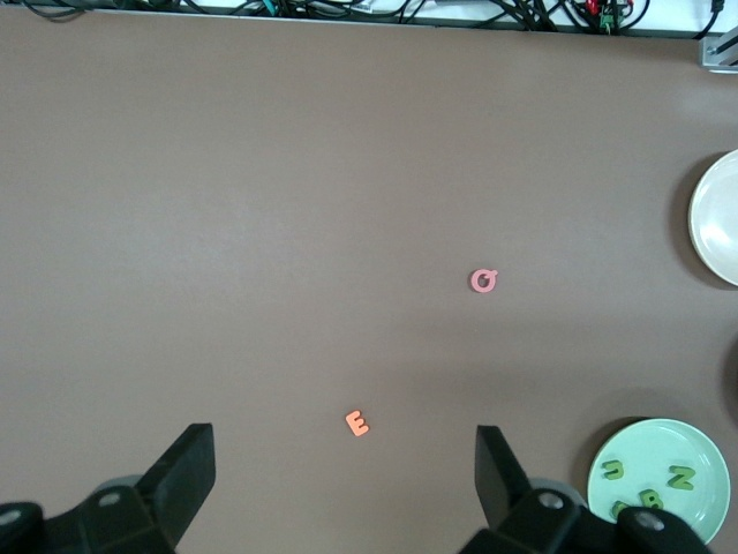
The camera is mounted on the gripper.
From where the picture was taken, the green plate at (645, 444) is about 625 millimetres away.
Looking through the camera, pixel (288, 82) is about 609 millimetres away.
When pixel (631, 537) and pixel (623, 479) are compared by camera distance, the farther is pixel (623, 479).
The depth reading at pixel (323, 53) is 610 millimetres.
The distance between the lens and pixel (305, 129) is 610 millimetres.
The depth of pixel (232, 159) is 606 millimetres.
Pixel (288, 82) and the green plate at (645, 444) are 708 millimetres apart.
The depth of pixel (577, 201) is 625 millimetres.
